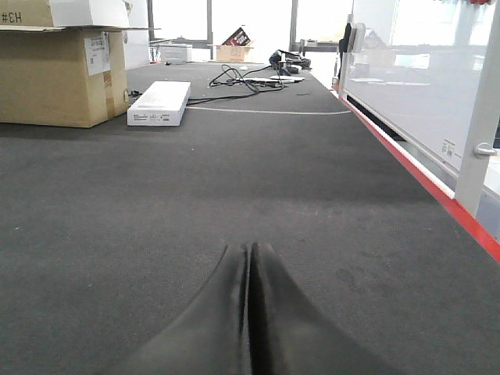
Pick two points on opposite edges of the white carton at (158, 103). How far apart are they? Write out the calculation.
True size ≈ 14.9 cm
Endpoints: (133, 103), (186, 103)
Apparent size = 186 - 133 = 53 px
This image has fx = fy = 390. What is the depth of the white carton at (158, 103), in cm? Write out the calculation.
Depth = focal length × true size / apparent size = 390 × 14.9 / 53 = 109.6 cm
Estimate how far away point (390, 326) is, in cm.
35.6
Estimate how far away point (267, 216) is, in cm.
56.2
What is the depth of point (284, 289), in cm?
8.8
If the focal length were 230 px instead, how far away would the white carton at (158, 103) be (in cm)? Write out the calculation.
Depth = focal length × true size / apparent size = 230 × 14.9 / 53 = 64.7 cm
